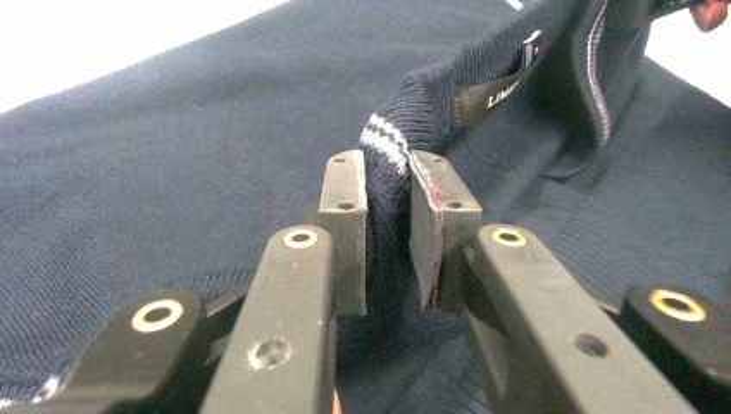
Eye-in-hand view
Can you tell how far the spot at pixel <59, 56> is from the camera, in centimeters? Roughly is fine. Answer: 24 centimeters, roughly.
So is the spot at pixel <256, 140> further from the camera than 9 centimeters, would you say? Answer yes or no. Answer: Yes.
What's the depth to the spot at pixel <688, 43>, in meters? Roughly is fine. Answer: I'd say 0.33 meters.
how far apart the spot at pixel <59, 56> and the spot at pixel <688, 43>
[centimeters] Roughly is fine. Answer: That's roughly 49 centimeters.
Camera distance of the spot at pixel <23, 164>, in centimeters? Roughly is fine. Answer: It's roughly 17 centimeters from the lens.
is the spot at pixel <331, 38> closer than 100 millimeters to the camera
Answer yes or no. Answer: No.
